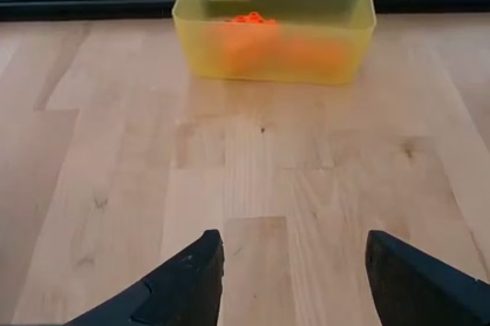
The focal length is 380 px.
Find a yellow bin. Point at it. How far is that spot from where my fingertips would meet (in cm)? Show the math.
Where the fingertips would meet: at (295, 255), depth: about 11.0 cm
Yellow bin: at (288, 34), depth: about 33.4 cm
Forward = object depth - fingertip depth = 33.4 - 11.0 = 22.4 cm
Right of the fingertips: about 1.5 cm
Down from the fingertips: about -15.5 cm
Total distance = sqrt(forward^2 + right^2 + down^2) = sqrt(22.4^2 + 1.5^2 + (-15.5)^2) = 27.3 cm
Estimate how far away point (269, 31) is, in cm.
33.2
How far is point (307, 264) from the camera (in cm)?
27.1
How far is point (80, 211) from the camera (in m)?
0.30
